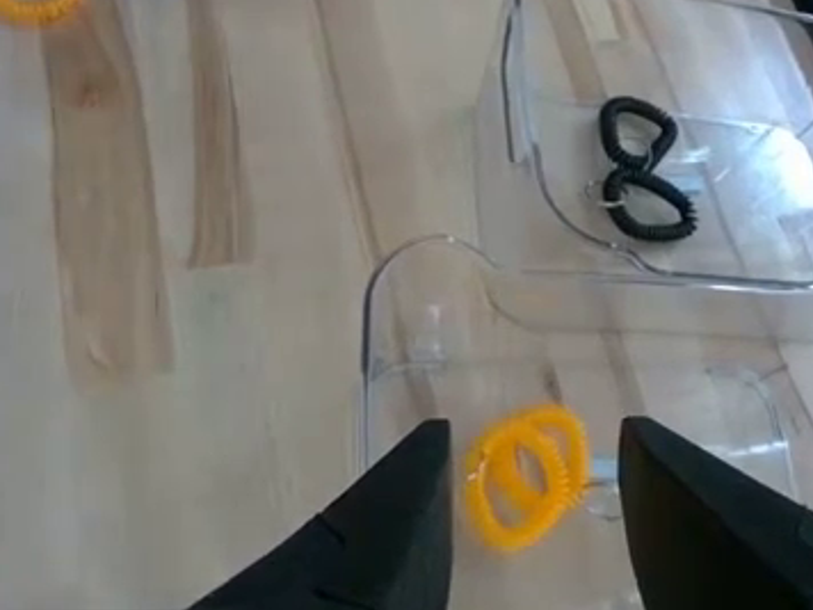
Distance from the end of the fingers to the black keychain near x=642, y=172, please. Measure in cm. 34.4 cm
